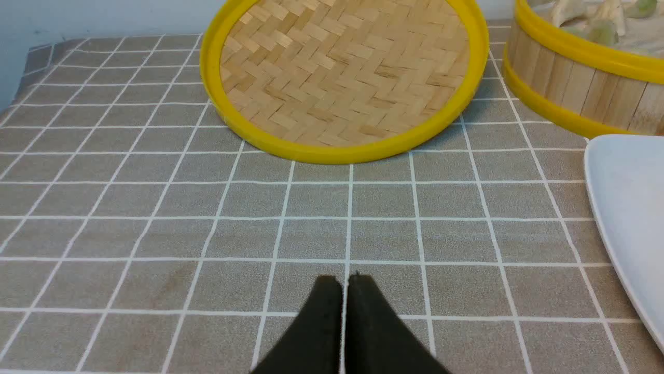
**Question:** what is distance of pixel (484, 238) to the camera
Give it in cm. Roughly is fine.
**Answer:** 31 cm

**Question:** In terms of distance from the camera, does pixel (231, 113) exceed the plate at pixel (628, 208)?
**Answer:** Yes

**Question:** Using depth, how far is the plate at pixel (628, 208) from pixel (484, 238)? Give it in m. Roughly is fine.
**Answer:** 0.10 m

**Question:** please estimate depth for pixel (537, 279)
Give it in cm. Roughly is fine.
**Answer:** 28 cm

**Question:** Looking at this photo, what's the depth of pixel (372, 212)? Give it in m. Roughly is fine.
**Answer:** 0.33 m

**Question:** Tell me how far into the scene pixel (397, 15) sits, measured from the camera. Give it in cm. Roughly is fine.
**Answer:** 46 cm

